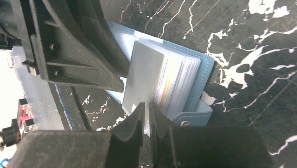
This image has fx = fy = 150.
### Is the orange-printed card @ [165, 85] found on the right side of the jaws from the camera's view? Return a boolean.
True

